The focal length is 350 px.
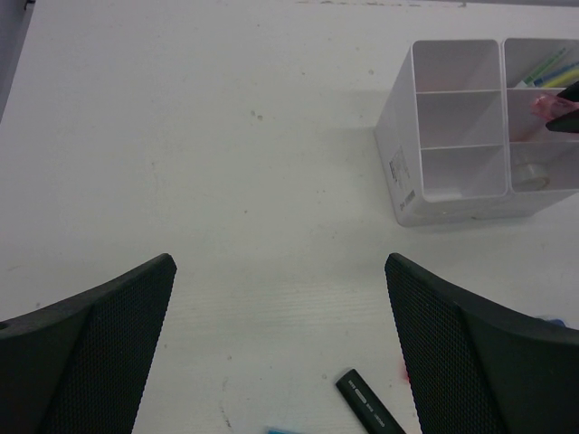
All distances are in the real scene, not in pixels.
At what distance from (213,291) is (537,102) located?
35.8 cm

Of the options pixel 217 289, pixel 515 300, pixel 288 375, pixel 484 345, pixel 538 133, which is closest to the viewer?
pixel 484 345

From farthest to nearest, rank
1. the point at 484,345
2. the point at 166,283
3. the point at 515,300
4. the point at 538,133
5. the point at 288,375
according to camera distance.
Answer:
the point at 538,133
the point at 515,300
the point at 288,375
the point at 166,283
the point at 484,345

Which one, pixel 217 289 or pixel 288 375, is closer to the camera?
pixel 288 375

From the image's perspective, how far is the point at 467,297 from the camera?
94mm

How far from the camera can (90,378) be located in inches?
3.47

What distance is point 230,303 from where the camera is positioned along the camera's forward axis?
0.357 metres

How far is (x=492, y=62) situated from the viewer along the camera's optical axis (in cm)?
35.9

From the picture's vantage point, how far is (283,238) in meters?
0.390

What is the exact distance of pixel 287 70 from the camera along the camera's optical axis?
48.6 cm

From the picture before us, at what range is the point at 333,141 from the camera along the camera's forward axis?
0.447 m

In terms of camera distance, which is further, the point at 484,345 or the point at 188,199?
the point at 188,199

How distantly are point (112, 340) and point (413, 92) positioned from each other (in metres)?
0.333

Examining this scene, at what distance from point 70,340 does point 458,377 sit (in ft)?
0.307

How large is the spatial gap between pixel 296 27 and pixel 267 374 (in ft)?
1.551

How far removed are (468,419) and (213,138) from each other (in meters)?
0.403

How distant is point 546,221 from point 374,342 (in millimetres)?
271

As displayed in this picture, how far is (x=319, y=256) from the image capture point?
15.19 inches

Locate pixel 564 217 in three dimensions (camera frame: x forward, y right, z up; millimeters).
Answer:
(436, 338, 3)

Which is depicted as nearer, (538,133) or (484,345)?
(484,345)

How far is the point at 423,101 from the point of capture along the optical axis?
0.352m

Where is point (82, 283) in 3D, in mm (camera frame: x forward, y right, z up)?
(351, -213, -64)

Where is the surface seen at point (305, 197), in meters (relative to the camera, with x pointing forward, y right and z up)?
(0.412, 0.012, 0.026)
